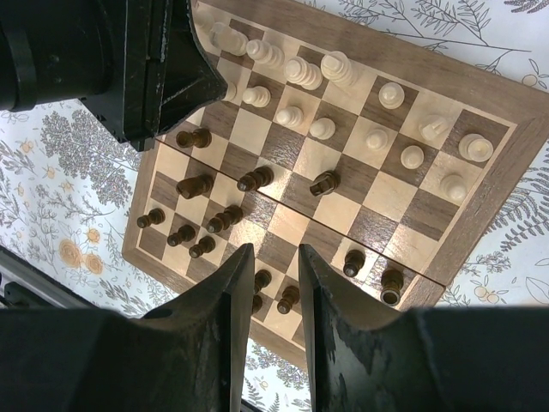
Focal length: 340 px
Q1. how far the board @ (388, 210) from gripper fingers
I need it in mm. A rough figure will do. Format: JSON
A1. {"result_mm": 137}

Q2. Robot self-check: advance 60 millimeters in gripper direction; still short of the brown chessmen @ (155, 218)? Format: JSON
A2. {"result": true}

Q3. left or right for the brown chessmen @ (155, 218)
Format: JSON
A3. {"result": "left"}

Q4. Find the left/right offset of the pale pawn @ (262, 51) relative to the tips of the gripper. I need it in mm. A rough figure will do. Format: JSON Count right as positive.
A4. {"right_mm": -8}

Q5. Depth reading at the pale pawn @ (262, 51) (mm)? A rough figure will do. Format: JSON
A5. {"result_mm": 222}

